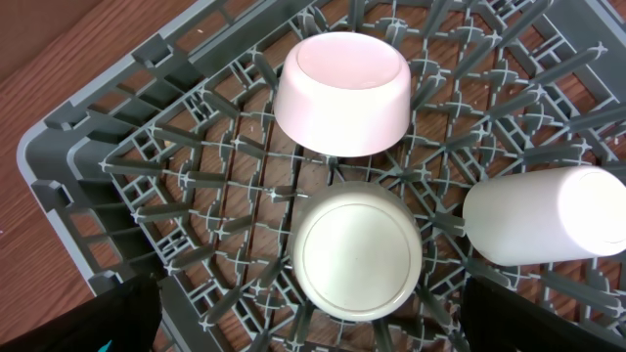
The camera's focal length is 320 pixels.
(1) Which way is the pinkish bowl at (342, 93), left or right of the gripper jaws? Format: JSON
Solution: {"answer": "right"}
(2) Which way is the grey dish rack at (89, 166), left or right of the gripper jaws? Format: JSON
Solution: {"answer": "left"}
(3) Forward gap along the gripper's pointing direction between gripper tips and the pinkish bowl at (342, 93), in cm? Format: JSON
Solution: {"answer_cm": 15.0}
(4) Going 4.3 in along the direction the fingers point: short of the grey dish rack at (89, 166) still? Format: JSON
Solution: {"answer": true}
